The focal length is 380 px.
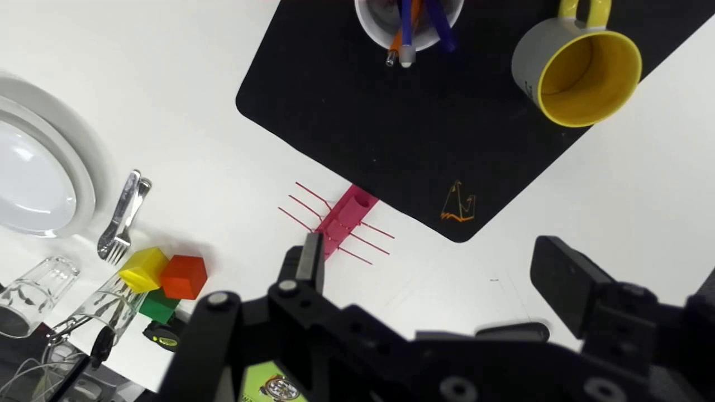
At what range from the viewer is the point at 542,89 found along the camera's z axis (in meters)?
0.419

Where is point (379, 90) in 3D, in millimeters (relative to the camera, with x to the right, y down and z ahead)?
(33, -129, 447)

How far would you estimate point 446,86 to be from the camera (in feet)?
1.432

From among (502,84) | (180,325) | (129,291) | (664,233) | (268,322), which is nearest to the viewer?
(268,322)

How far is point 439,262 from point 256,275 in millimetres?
297

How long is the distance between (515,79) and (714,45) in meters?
0.194

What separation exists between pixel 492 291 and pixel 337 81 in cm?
40.1

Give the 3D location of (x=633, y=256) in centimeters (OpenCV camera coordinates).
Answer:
(39.7, 7.9, 54.0)

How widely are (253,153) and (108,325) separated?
0.338m

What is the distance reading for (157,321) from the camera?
0.647m

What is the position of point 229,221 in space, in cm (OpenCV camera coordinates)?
(-18.4, 3.2, 57.7)

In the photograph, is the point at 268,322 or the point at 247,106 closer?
the point at 268,322

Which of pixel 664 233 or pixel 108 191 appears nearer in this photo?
pixel 664 233

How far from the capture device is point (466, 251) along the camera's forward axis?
564 millimetres

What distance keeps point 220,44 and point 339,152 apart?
0.610 feet

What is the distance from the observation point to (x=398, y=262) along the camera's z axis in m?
0.589

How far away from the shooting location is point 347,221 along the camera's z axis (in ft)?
1.750

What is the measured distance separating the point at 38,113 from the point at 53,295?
303mm

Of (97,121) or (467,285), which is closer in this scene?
(97,121)

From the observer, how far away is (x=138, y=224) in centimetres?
59.7

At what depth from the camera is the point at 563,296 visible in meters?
0.138

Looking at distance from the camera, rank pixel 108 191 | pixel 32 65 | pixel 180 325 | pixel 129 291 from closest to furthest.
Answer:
1. pixel 32 65
2. pixel 108 191
3. pixel 129 291
4. pixel 180 325

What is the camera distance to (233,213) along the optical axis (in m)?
0.568
